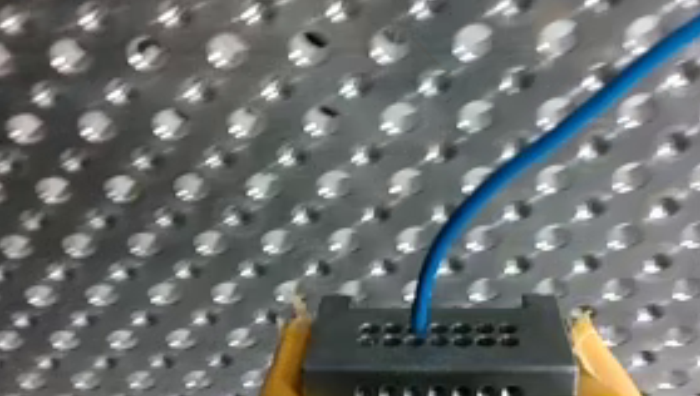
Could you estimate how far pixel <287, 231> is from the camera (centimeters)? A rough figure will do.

about 22 cm

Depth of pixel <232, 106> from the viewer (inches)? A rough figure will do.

about 8 in

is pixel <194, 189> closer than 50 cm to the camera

yes

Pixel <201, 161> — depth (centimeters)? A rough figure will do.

about 21 cm

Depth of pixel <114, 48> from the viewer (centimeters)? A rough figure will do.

about 20 cm

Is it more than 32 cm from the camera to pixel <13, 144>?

no

